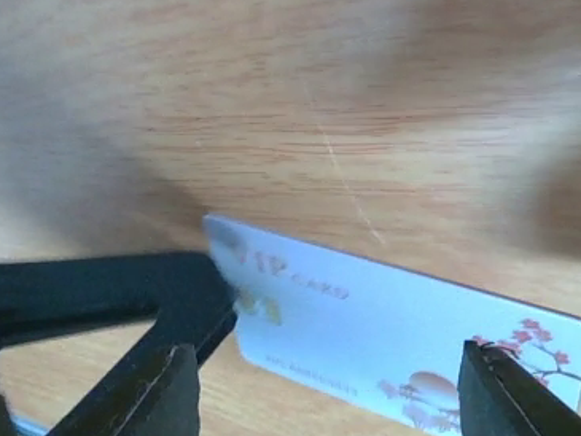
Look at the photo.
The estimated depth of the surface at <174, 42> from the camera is 4.6 inches.
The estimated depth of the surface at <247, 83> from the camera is 4.5 inches.
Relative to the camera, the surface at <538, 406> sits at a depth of 2.8 inches.
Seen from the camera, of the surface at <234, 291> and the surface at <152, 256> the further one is the surface at <234, 291>.
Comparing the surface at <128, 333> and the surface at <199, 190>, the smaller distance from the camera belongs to the surface at <199, 190>.
